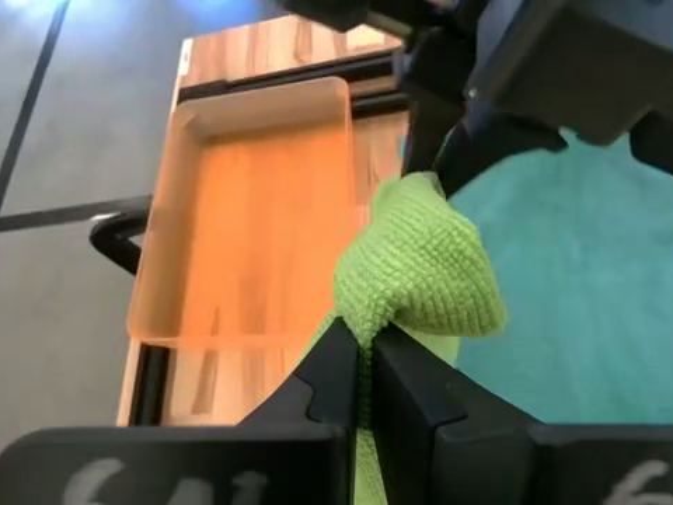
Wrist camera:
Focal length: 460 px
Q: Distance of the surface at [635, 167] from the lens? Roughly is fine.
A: 404mm
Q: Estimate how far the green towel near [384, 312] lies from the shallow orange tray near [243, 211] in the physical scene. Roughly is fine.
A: 392mm
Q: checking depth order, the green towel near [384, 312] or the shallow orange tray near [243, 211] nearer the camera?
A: The green towel
